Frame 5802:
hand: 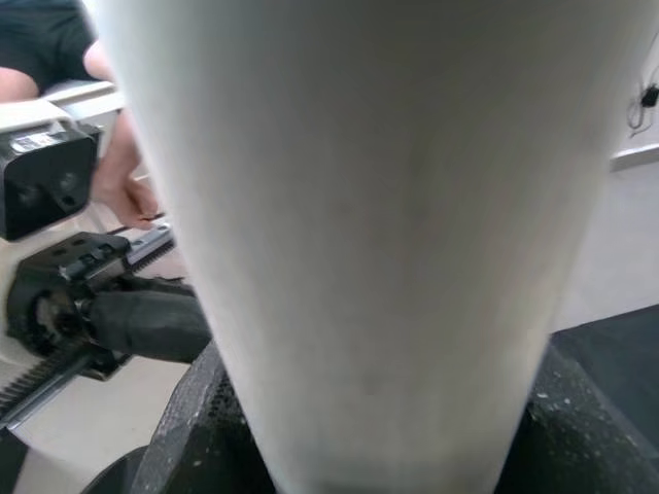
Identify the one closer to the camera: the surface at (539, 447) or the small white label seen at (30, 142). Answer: the surface at (539, 447)
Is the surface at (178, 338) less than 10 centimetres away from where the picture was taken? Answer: no
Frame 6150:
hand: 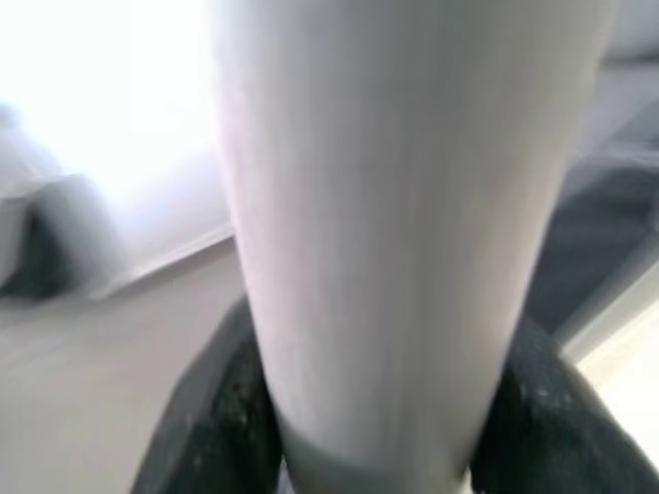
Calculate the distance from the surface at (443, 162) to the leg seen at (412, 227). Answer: 0.8 centimetres
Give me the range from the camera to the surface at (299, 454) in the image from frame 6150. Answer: 6.2 centimetres
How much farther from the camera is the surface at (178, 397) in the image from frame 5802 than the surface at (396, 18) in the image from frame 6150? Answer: 2.9 centimetres
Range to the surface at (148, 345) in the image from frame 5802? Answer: 16.3 centimetres
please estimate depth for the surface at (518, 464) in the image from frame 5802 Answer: 6.3 centimetres
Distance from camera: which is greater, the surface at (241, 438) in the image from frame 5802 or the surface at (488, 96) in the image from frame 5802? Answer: the surface at (241, 438) in the image from frame 5802
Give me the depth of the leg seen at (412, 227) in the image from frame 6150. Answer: 4.7 centimetres
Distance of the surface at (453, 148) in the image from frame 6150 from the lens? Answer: 4.3 centimetres
